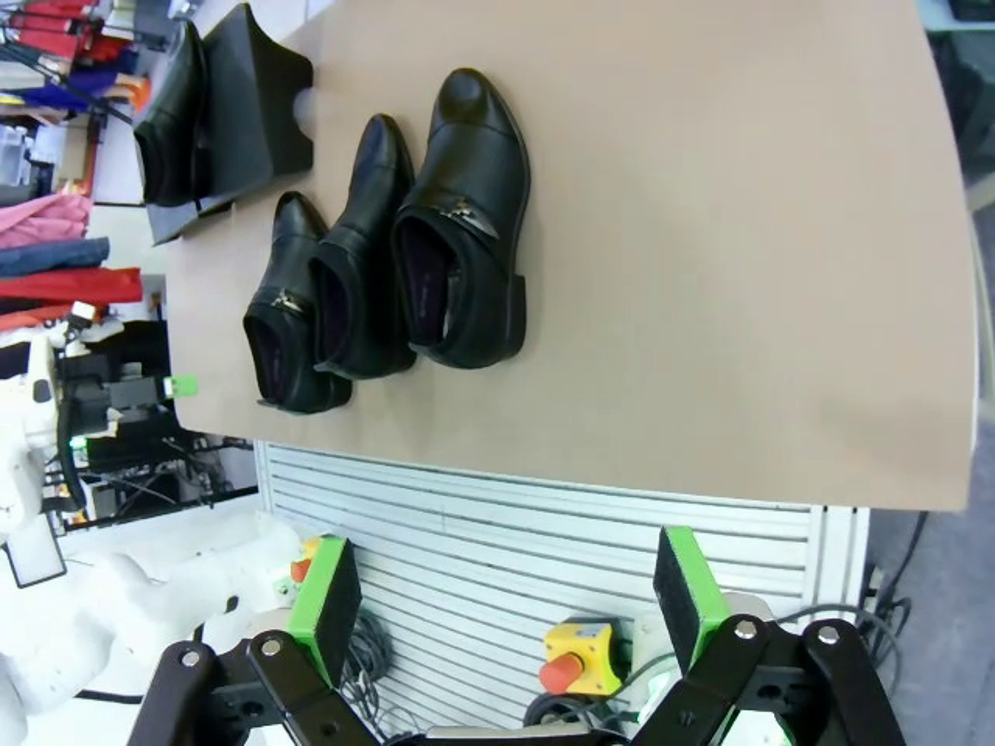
**How wide is the shoes @ (459, 232), so I know how far to open the claw in m? Roughly is fine.**
approx. 0.10 meters

**At what distance from the camera does the stand @ (257, 95) appear in m? Roughly is fine.**
approx. 0.57 meters

